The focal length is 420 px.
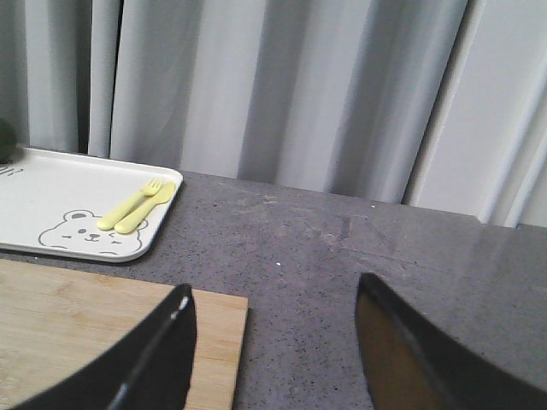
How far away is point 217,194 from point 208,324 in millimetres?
307

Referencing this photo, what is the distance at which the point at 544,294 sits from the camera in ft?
1.80

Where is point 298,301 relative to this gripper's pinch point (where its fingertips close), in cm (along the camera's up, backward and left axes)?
(-8.4, -33.8, -2.7)

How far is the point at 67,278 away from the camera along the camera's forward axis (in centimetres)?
40.6

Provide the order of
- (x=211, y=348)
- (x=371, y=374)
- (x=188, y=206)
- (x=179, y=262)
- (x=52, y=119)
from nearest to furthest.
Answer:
(x=371, y=374) < (x=211, y=348) < (x=179, y=262) < (x=188, y=206) < (x=52, y=119)

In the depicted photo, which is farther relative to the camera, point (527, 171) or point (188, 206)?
point (527, 171)

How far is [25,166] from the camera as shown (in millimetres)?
637

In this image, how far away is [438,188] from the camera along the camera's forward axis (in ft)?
2.37

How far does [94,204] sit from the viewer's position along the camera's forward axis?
22.37 inches

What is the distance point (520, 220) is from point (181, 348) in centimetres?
79.1

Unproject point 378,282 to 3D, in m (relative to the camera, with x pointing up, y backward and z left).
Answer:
(-0.022, -0.107, -0.027)

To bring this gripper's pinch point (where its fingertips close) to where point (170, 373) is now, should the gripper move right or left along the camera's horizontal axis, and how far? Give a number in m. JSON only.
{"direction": "left", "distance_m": 0.023}

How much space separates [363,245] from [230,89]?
0.33 meters

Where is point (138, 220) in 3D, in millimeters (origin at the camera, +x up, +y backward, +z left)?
(-33, -539, 170)

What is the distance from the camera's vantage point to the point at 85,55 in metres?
0.69

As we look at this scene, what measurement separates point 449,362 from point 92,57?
2.364 ft

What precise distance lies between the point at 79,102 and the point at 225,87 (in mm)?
254

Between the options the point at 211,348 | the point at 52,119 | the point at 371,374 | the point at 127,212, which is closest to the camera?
the point at 371,374

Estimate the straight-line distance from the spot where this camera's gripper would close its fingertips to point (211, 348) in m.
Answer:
0.26

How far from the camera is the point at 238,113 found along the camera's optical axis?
70.8 cm

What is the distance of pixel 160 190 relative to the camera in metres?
0.62

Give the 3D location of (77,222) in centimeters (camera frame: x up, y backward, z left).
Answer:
(-3.4, -52.3, 23.9)

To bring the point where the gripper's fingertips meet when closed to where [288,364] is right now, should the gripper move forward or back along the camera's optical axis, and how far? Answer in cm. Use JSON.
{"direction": "forward", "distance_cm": 25.8}

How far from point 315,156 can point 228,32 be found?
0.25 metres

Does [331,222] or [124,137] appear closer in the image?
[331,222]

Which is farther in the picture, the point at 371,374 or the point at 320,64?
the point at 320,64

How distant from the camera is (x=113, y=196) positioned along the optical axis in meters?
0.60
